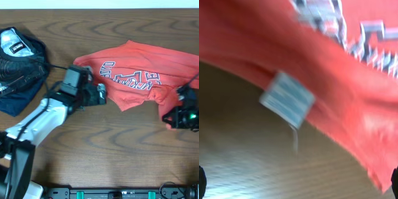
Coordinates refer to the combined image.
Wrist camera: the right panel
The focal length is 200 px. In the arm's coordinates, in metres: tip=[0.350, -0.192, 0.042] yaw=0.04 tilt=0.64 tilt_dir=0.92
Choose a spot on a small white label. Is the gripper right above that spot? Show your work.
Small white label: pixel (287, 98)
Spot straight below the gripper: (265, 153)
Error right in the image ~ 0.016 m
Error up in the image ~ 0.039 m
Image right, in the arm's axes = (cos(yaw), sin(yaw)) = (cos(0.04), sin(0.04)) = (0.999, 0.040)
Image up, in the arm's axes = (-sin(yaw), cos(yaw)) = (-0.040, 0.999)
Move = error right * image right + error up * image up = 0.016 * (0.999, 0.040) + 0.039 * (-0.040, 0.999) = (0.014, 0.040) m
Goal = tip + move = (0.350, -0.192) + (0.014, 0.040) = (0.364, -0.152) m
Length of the move = sqrt(0.014**2 + 0.040**2) = 0.042 m
Lined up (within 0.02 m)? 0.042 >= 0.02, so no
